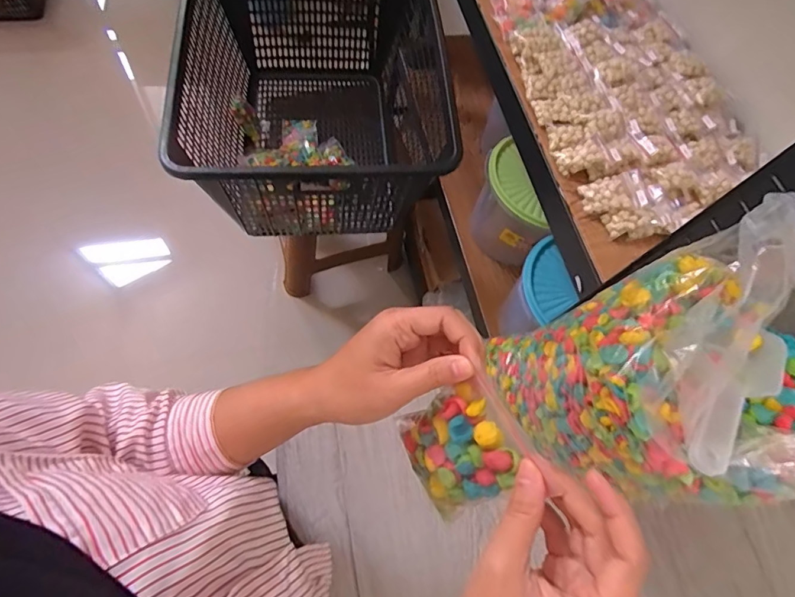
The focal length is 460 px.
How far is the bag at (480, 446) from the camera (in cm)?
28.3
